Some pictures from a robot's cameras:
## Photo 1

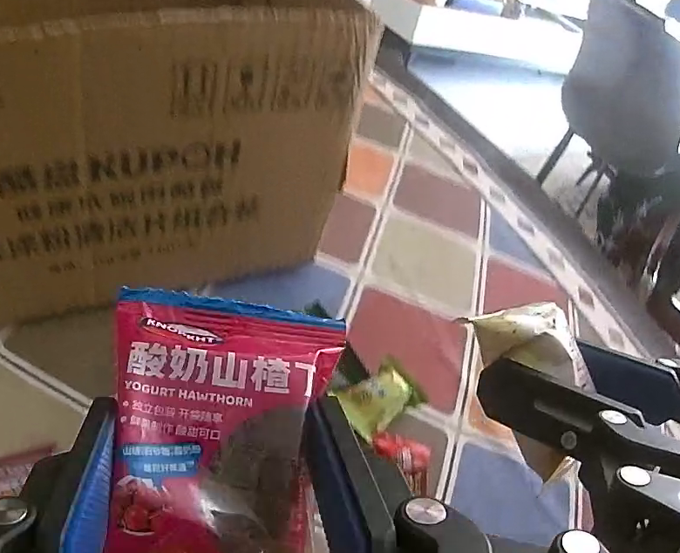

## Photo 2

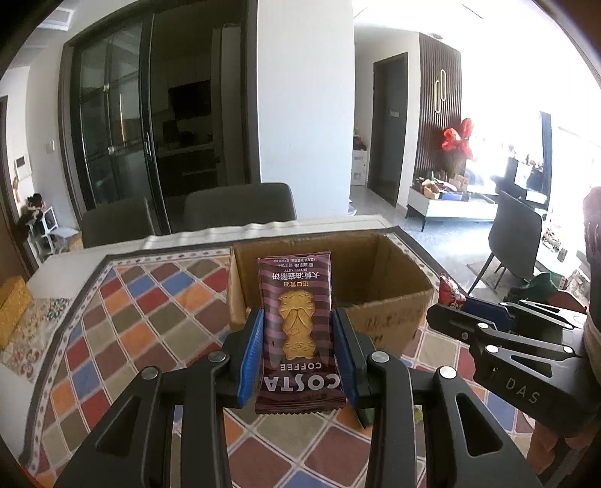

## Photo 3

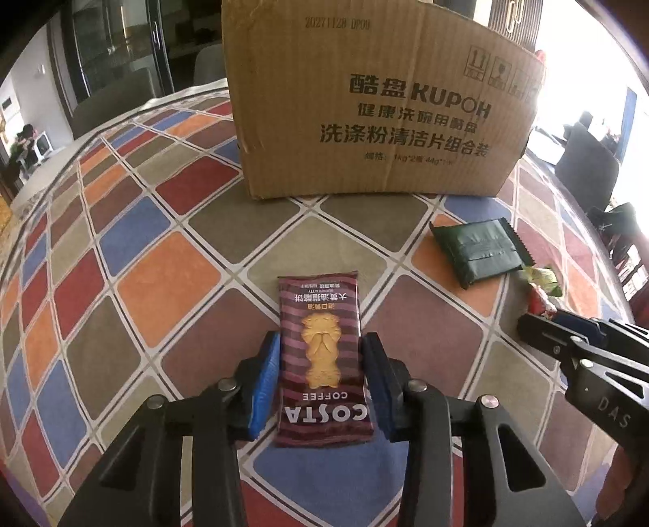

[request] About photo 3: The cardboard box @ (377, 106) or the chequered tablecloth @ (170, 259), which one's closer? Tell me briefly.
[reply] The cardboard box, it seems.
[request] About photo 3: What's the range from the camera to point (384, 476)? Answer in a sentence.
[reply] It's about 0.089 meters away.
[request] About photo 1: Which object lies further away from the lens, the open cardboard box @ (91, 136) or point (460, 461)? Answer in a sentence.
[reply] Point (460, 461) is more distant.
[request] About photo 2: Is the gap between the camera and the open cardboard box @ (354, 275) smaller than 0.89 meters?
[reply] yep
